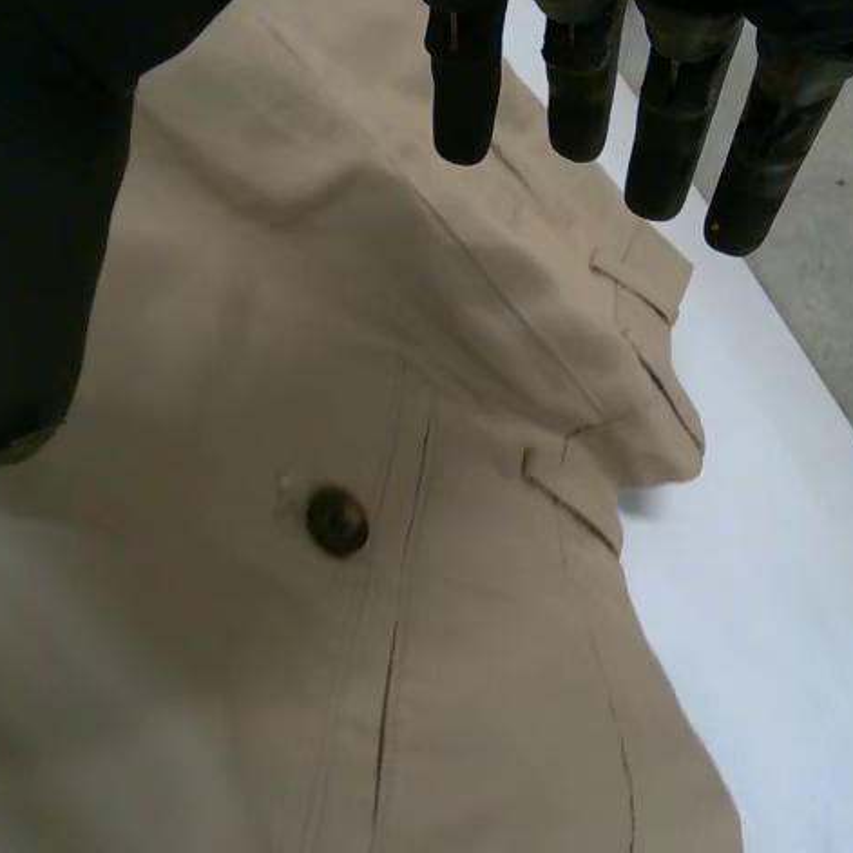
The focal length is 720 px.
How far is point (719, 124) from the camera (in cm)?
70.3
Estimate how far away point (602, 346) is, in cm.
28.0
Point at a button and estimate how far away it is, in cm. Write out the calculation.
Pixel: (337, 526)
Edges: (337, 488), (337, 556)
Apparent size = 556 − 488 = 68 px
Actual size ≈ 2.0 cm
Depth = focal length × actual size / apparent size = 720 × 2.0 / 68 = 21.2 cm
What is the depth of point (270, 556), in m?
0.18
